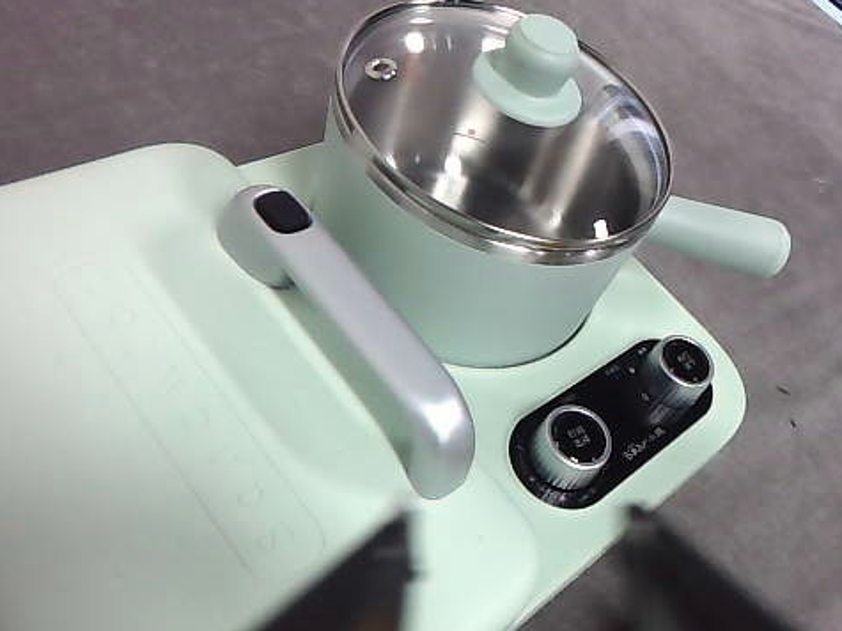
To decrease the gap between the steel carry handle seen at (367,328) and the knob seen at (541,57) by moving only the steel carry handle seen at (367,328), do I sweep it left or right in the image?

Right

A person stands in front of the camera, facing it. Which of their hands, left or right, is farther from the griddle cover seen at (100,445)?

Left

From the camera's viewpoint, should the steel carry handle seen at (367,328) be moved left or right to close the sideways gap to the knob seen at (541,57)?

Right

